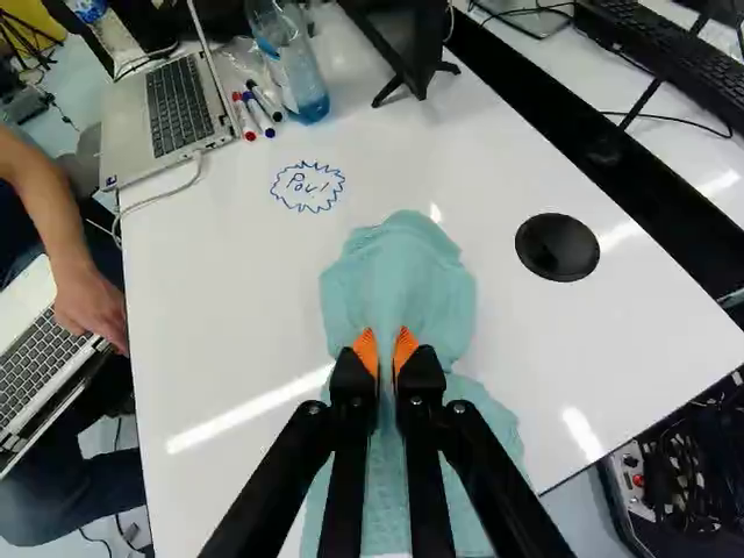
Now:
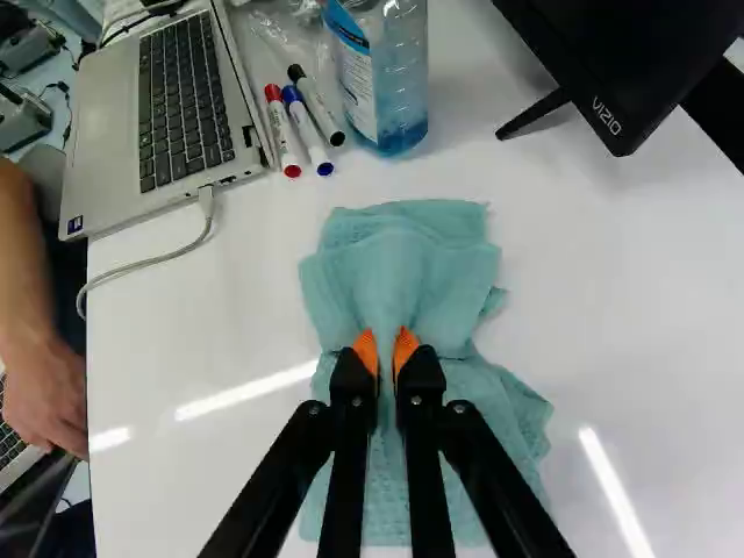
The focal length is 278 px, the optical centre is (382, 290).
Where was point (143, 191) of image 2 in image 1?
[156, 156]
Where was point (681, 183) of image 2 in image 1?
[473, 116]
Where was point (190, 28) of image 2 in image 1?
[180, 65]
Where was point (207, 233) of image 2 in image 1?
[198, 176]
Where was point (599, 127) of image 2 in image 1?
[411, 87]
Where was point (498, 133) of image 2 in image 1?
[372, 104]
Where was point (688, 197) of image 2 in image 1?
[476, 123]
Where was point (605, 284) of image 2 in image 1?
[427, 170]
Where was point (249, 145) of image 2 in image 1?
[223, 125]
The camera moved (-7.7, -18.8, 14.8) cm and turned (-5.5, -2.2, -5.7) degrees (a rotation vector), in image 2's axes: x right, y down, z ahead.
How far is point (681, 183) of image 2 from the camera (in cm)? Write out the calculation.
In image 1: (473, 116)
Lens distortion: too large to triangulate
Depth by eye ≈ 22.8 cm
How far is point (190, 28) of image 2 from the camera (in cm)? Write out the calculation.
In image 1: (180, 65)
Lens distortion: too large to triangulate
Depth by eye ≈ 35.0 cm
